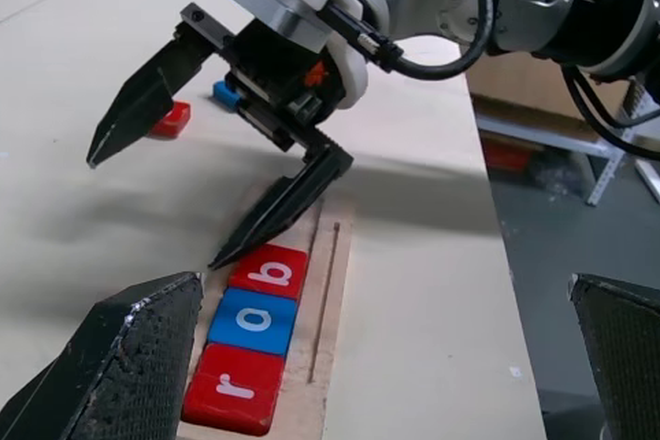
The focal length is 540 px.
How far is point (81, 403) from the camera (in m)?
0.06
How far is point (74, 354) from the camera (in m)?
0.07
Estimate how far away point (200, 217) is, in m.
0.29
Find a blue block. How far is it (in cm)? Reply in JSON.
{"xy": [251, 320], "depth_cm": 23.2}
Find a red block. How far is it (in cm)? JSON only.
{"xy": [236, 381], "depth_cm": 20.7}
